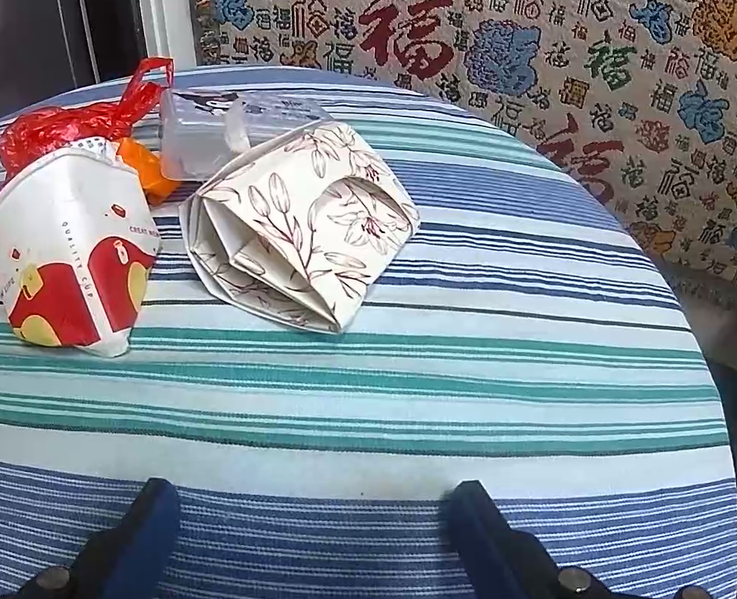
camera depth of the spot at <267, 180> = 15.0 centimeters
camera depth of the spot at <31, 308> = 13.3 centimeters
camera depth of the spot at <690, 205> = 51.4 centimeters
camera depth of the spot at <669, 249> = 57.1 centimeters
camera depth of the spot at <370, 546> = 10.7 centimeters
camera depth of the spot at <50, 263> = 13.4 centimeters
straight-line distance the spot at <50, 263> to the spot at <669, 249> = 71.3 centimeters
